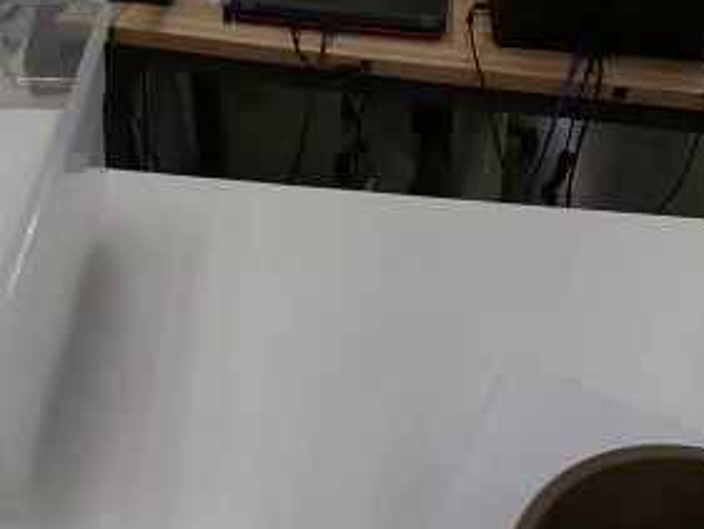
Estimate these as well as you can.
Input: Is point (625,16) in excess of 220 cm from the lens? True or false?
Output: false
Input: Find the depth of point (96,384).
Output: From the look of it, point (96,384) is 58.9 cm from the camera.
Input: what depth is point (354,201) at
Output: Looking through the camera, point (354,201) is about 76.9 cm away.
